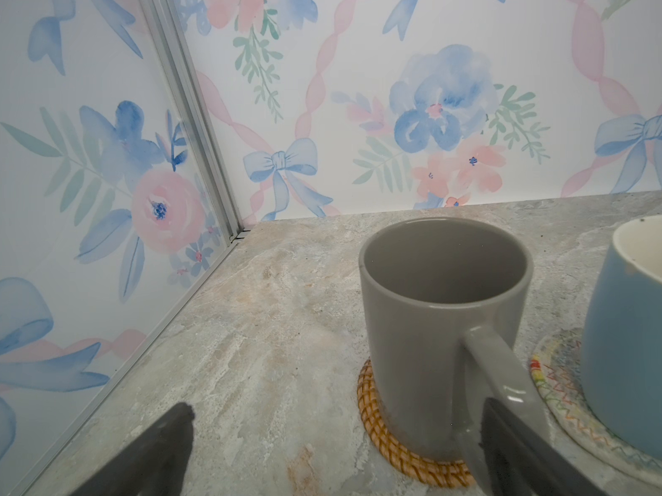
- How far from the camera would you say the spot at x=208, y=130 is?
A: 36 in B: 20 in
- B
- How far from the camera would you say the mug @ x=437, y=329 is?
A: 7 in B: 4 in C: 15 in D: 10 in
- B
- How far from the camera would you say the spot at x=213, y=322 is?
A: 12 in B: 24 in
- A
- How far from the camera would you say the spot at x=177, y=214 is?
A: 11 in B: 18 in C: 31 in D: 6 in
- B
